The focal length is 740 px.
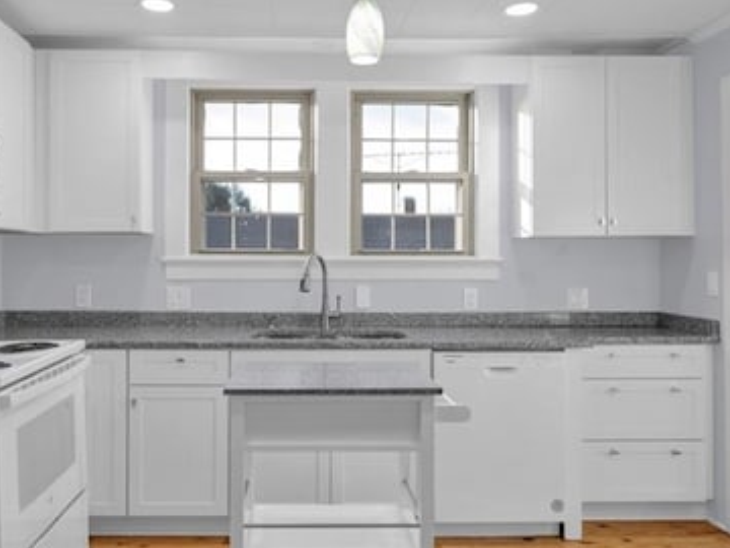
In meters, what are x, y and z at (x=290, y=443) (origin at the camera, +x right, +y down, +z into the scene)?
(-0.21, 0.48, 2.12)

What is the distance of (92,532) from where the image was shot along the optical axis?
11.4 feet

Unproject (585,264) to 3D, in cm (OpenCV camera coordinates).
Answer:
(122, -5, 415)

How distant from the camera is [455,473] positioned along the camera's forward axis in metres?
3.43

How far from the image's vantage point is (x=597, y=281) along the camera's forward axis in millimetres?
4155

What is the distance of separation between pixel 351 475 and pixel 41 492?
136 centimetres

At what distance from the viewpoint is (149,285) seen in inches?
158

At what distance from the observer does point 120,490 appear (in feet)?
11.2

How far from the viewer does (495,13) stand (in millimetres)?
3419

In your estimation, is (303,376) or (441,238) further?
(441,238)

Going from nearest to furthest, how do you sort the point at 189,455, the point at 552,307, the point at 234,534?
the point at 234,534, the point at 189,455, the point at 552,307

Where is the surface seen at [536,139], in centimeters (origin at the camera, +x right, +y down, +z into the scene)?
(88, -70, 385)

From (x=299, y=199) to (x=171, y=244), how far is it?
2.44 feet

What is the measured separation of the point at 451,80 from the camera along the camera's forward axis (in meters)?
3.99

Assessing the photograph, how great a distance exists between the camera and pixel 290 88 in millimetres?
4019

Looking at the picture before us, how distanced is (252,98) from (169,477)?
2.05 m

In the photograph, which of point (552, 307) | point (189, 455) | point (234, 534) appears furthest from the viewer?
point (552, 307)

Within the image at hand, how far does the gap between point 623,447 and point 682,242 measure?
113 cm

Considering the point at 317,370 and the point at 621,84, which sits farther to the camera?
the point at 621,84

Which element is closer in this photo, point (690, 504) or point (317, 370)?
point (317, 370)

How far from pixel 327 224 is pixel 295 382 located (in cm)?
201

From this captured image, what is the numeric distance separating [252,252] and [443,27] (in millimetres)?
1552

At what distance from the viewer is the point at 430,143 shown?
4.20 m
